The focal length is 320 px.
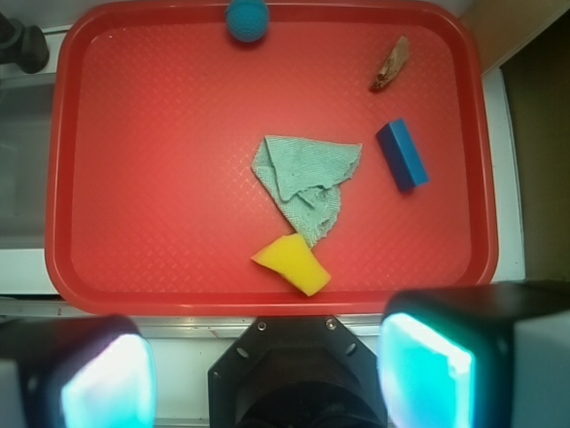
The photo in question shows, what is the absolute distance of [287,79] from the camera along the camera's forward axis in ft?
1.046

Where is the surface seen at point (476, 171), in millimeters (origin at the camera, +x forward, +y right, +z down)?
(311, 184, -41)

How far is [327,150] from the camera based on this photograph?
306mm

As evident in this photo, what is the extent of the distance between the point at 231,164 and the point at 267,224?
0.067m

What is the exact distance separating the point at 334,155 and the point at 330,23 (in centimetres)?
14.1

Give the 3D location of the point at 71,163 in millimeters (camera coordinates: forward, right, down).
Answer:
(295, -207, -49)

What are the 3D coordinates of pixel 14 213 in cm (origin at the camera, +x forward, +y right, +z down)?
(29.5, -27.4, -0.1)

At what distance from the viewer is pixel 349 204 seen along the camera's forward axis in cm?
30.7

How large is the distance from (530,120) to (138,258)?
40.1cm

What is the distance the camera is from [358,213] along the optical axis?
0.307 meters

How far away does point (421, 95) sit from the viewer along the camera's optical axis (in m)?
0.325

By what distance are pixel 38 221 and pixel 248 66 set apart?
260 mm

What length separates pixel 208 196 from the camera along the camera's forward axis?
301mm

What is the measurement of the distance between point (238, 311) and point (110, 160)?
18.9cm

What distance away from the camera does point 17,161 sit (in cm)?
30.1

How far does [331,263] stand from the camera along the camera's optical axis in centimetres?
29.9

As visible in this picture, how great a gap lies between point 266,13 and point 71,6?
0.203 meters

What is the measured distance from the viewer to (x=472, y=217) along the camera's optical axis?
0.311 metres
